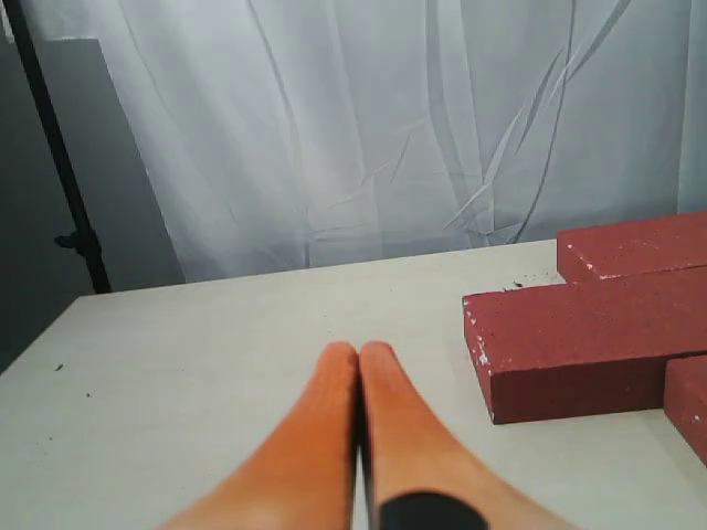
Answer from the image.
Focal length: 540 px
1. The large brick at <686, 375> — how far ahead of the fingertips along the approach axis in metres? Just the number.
0.220
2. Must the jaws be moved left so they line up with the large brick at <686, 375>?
No
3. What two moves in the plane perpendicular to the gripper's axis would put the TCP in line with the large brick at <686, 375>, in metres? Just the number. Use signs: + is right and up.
[0.228, -0.147]
